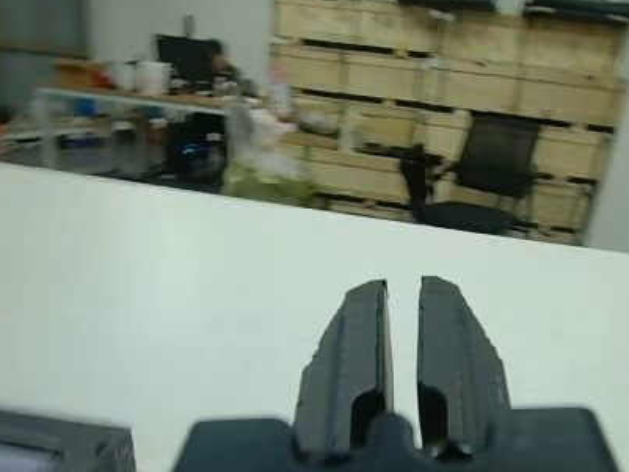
Point (x=311, y=157) is at a depth of 3.0 m.
Measured from the camera, point (x=159, y=455) is 0.2 m away.
Seen from the camera, point (x=593, y=188) lies further off than point (x=127, y=422) by about 2.2 m.
